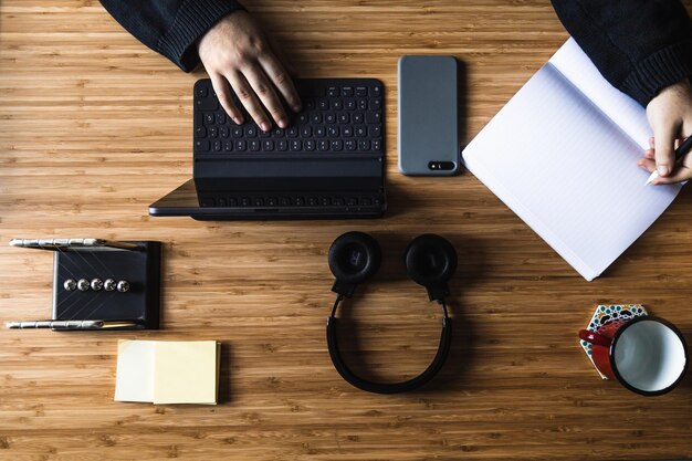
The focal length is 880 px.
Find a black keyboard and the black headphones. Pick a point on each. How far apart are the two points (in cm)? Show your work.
Black keyboard: at (306, 129), depth ≈ 116.1 cm
Black headphones: at (418, 266), depth ≈ 113.1 cm
Gap in the image plane ≈ 23.1 cm
Depth gap = 116.1 - 113.1 = 3.0 cm
Straight-line distance = sqrt(gap in the image plane^2 + depth gap^2) = sqrt(23.1^2 + 3.0^2) = 23.3 cm
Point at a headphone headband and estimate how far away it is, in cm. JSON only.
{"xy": [394, 385], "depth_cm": 112.7}
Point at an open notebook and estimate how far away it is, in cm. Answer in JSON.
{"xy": [573, 163], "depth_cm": 116.5}
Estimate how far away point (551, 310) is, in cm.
117.2
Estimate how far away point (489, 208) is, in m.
1.178
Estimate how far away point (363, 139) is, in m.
1.168
